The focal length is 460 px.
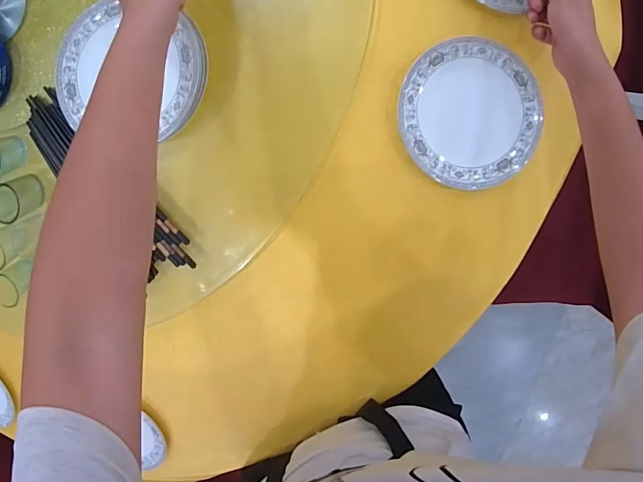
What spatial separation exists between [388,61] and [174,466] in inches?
28.14

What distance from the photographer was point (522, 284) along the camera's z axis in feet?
2.722

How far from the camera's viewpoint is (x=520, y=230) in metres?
0.551

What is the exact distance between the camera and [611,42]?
0.461 m

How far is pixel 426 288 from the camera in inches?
22.39

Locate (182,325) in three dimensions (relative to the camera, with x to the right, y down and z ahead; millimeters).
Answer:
(-189, 114, 595)

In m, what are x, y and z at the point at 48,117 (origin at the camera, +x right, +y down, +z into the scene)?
(-0.340, -0.153, 0.483)

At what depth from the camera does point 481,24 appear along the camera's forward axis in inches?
18.53

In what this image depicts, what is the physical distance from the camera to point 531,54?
0.480 meters

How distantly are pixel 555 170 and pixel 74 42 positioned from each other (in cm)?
59.7

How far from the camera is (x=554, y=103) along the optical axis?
1.633 ft

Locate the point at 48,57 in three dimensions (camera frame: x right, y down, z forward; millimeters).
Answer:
(-337, -226, 459)

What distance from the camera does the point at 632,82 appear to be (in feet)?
2.284

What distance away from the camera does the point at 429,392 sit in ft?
2.076
